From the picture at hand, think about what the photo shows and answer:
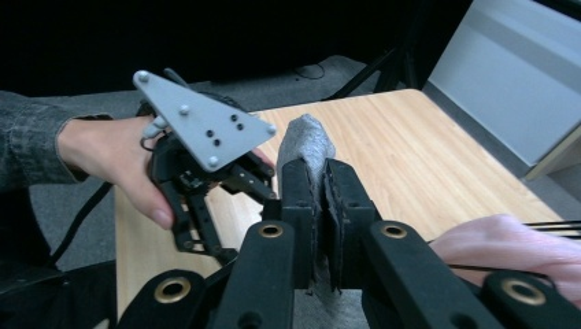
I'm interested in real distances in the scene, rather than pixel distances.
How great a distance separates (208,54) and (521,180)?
59.98 inches

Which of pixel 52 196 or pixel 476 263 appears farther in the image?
pixel 52 196

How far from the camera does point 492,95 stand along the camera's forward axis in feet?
4.560

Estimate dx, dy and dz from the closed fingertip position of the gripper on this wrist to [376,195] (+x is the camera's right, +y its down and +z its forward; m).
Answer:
(0.117, 0.039, 0.321)

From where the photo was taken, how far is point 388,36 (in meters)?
1.556

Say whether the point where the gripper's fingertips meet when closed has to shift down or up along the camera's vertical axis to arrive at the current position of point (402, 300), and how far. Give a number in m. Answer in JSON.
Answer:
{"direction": "down", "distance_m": 0.018}

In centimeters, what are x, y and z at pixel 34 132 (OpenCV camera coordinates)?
(-21.0, -2.6, 24.3)

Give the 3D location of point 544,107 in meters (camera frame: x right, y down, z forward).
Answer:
(1.039, -0.231, 1.205)

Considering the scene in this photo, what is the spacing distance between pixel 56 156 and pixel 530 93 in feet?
5.208

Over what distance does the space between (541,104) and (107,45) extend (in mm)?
1778

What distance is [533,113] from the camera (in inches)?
49.10

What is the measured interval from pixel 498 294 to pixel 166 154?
0.212 meters

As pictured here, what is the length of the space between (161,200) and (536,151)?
1560 mm

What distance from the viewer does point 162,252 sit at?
34.3 centimetres

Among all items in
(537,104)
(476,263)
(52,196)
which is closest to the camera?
(476,263)

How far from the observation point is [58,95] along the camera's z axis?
127.0 centimetres

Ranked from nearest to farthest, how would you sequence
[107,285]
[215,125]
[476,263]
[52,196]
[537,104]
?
[215,125], [476,263], [107,285], [52,196], [537,104]

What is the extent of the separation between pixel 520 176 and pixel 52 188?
1.932 meters

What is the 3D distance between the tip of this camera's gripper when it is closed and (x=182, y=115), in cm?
10.3

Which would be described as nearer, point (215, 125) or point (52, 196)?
point (215, 125)

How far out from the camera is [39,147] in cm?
24.3

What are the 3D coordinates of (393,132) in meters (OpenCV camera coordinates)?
(0.187, -0.058, 0.536)

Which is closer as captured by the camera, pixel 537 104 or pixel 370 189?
pixel 370 189

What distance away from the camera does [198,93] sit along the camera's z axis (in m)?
0.184

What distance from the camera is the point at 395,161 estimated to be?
0.488m

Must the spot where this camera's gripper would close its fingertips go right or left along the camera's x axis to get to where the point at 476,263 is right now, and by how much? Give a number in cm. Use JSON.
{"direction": "right", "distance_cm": 13.2}

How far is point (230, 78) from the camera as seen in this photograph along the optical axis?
150.8cm
